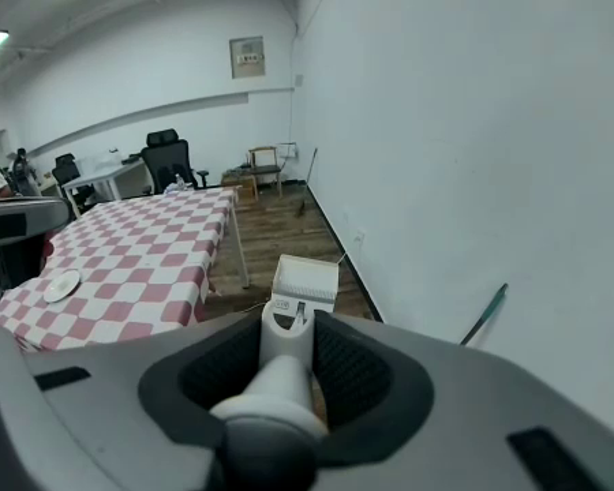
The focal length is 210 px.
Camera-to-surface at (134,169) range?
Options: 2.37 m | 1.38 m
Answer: 2.37 m
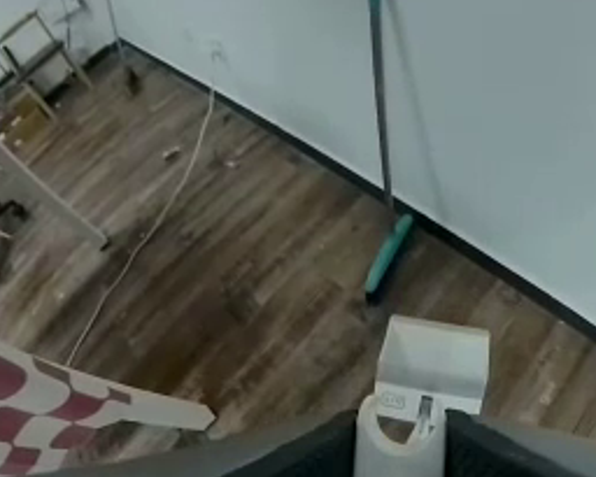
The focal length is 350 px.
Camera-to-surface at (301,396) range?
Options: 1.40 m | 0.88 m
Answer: 0.88 m
